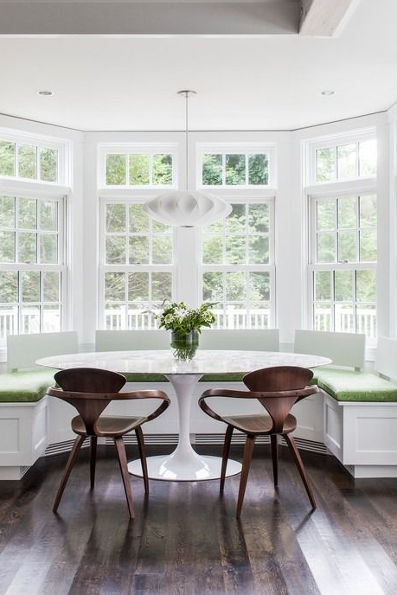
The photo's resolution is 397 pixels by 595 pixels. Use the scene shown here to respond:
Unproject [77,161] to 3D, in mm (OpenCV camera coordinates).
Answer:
(-1121, -1261, 5642)

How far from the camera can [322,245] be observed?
567 cm

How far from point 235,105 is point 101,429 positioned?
2841 mm

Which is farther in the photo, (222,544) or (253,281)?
(253,281)

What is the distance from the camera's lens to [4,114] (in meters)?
5.14

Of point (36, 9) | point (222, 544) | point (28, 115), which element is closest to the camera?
point (222, 544)

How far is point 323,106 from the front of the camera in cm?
496

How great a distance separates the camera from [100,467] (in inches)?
169

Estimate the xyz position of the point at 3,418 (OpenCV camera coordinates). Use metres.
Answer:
(-1.30, 0.80, 4.04)

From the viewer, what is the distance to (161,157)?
582cm

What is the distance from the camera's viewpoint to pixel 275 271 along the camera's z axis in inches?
228

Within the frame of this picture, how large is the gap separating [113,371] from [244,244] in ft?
8.85

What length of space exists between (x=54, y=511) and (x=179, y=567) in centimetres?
100

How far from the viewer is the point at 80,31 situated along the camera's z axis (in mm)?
3525

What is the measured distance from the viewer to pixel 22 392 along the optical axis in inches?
159

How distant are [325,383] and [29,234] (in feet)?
9.51

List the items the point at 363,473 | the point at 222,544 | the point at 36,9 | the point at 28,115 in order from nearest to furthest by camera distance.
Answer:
the point at 222,544 < the point at 36,9 < the point at 363,473 < the point at 28,115

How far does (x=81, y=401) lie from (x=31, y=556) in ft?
2.72

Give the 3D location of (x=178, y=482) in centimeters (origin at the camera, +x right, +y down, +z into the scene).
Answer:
(-13, 118, 390)

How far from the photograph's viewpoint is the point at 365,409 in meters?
4.09

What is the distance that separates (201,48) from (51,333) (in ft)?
8.64

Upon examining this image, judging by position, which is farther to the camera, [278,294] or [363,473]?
[278,294]

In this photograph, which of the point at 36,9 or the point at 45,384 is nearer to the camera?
the point at 36,9
